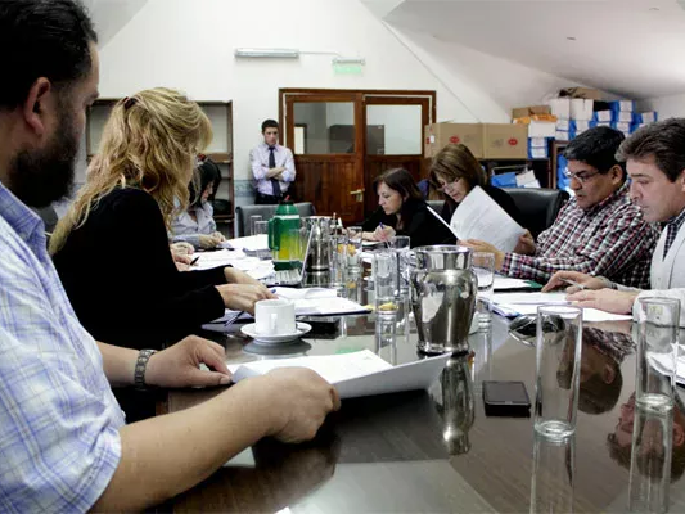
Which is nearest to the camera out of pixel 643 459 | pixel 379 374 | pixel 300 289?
pixel 643 459

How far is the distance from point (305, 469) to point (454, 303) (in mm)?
576

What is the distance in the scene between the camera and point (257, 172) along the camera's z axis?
764 centimetres

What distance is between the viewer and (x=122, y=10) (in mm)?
6901

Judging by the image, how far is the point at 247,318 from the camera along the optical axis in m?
1.68

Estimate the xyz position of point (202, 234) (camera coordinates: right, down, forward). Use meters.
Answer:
(-0.80, -0.13, 4.04)

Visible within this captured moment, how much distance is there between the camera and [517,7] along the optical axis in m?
6.59

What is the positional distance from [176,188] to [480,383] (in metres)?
0.92

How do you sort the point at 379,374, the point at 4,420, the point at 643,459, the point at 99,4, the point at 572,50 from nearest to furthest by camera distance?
the point at 4,420, the point at 643,459, the point at 379,374, the point at 99,4, the point at 572,50

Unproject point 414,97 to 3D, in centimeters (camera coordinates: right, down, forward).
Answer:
(83, -184, 814)

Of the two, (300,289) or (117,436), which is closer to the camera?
(117,436)

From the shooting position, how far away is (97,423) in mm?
671

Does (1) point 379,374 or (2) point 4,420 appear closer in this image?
(2) point 4,420

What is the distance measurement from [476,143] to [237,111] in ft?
8.61

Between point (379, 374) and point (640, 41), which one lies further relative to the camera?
point (640, 41)

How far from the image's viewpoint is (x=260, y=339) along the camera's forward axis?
1403 millimetres

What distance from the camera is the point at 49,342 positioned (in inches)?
25.8

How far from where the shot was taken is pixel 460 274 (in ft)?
4.23

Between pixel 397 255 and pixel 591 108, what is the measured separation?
7041 mm

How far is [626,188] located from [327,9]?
236 inches

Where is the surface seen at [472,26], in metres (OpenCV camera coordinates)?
(1.36, -2.42, 7.41)

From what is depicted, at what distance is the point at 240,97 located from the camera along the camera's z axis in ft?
25.6

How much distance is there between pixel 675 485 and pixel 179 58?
24.7ft
